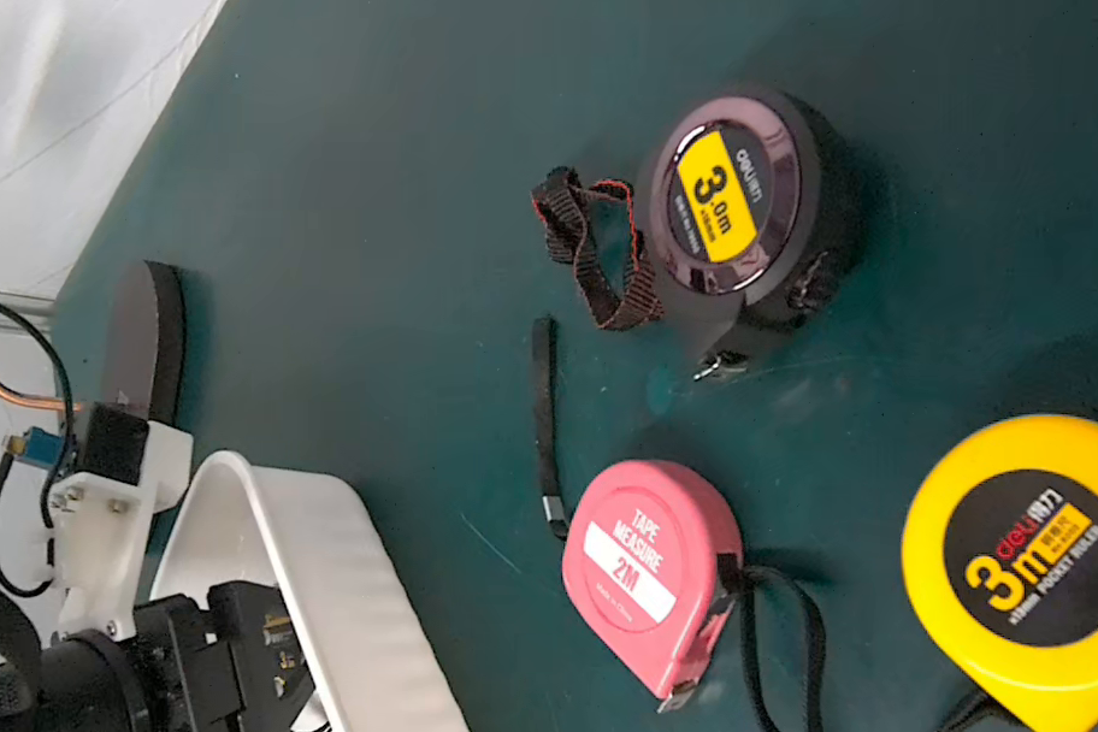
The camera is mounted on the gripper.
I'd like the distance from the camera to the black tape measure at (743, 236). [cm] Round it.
About 22 centimeters
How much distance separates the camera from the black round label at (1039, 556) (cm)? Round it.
About 17 centimeters
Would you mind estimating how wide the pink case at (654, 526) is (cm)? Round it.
About 6 centimeters
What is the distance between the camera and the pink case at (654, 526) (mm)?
About 251 millimeters
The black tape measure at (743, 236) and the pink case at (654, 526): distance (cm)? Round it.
About 8 centimeters
